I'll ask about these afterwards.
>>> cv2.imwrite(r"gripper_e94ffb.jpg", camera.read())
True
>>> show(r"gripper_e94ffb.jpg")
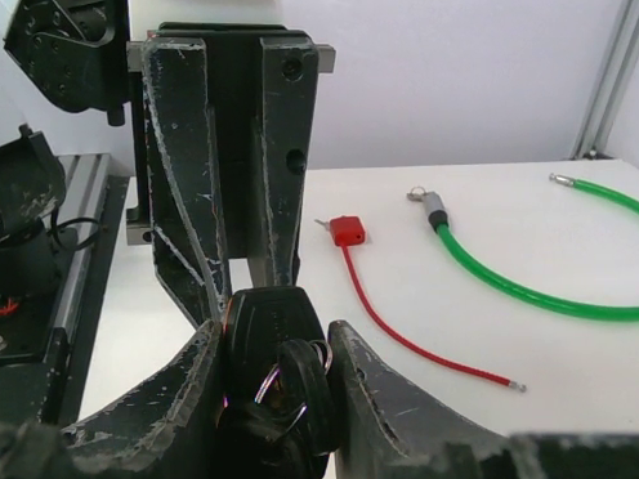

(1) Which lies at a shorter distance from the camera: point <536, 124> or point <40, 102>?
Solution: point <40, 102>
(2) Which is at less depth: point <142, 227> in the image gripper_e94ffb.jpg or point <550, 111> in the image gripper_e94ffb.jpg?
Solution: point <142, 227> in the image gripper_e94ffb.jpg
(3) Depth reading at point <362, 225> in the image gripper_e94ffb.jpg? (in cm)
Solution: 60.7 centimetres
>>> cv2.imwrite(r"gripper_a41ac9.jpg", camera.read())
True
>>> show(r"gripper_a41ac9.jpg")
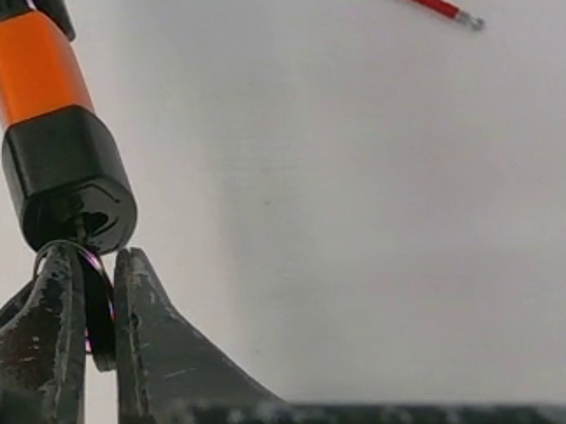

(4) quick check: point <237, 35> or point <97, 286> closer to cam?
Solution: point <97, 286>
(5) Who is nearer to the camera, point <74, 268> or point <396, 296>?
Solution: point <74, 268>
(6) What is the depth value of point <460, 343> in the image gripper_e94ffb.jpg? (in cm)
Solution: 48.4 centimetres
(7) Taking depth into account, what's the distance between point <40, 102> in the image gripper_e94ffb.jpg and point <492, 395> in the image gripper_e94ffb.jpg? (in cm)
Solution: 64.6 centimetres
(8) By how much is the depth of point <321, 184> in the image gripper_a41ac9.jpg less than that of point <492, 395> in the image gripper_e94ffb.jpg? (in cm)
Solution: 11.1 centimetres
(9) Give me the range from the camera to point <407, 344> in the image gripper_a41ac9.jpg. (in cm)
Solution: 30.4 centimetres
